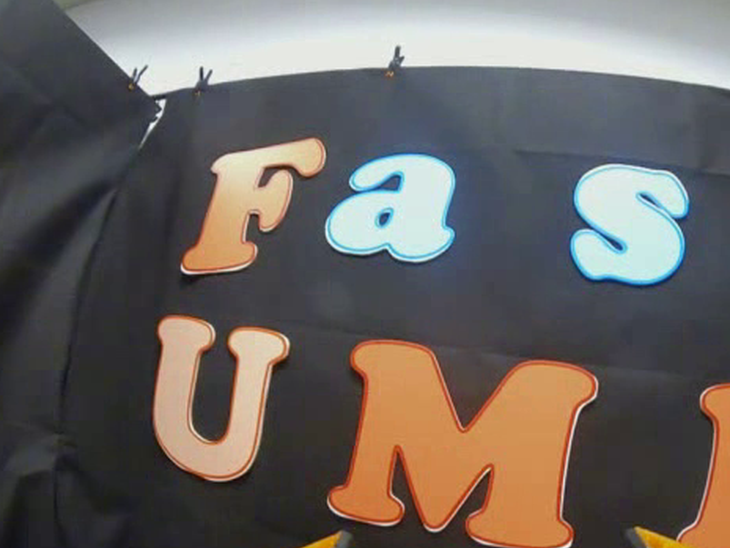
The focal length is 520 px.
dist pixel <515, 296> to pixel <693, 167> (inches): 17
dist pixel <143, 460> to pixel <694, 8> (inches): 114
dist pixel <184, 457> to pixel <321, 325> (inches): 15
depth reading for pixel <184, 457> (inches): 33
